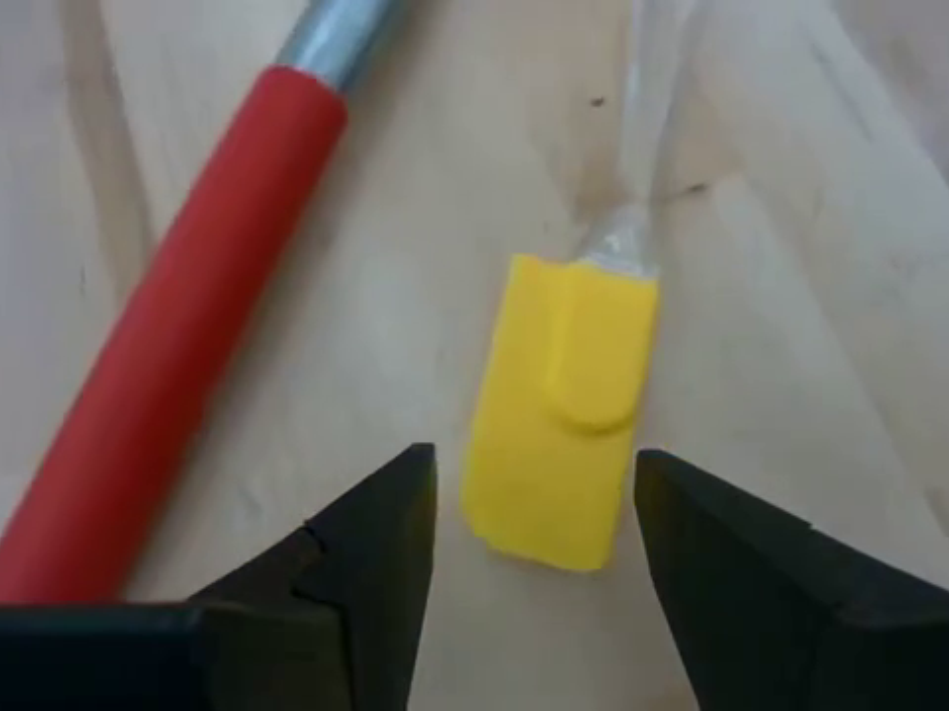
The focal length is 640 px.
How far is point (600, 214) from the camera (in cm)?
14.8
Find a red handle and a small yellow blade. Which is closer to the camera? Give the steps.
Red handle: pixel (68, 552), depth ≈ 10.8 cm
Small yellow blade: pixel (568, 362), depth ≈ 13.0 cm
Depths: 10.8 < 13.0
Answer: red handle
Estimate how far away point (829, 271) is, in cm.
14.6
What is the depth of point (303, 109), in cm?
13.2
